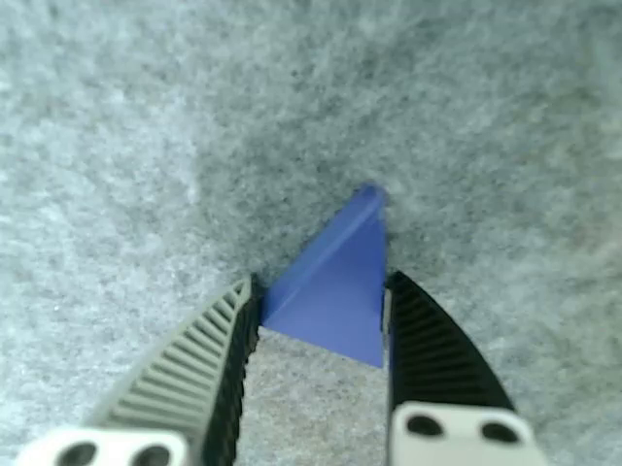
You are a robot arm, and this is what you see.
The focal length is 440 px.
* **the violet triangle at pixel 340,266 camera depth:** 10.7 cm.
* **viewer distance to the spot at pixel 127,83:** 8.3 cm.
* **the spot at pixel 312,42 range from camera:** 8.1 cm.
* **Euclidean distance the spot at pixel 453,394 to the violet triangle at pixel 340,266:** 3.8 cm.
* **less depth (the dark blue triangle at pixel 336,291 vs the table at pixel 147,116):** The table.
* **distance from camera to the spot at pixel 453,394:** 8.2 cm.
* **spatial distance the table at pixel 147,116 to the dark blue triangle at pixel 336,291:** 6.0 cm.
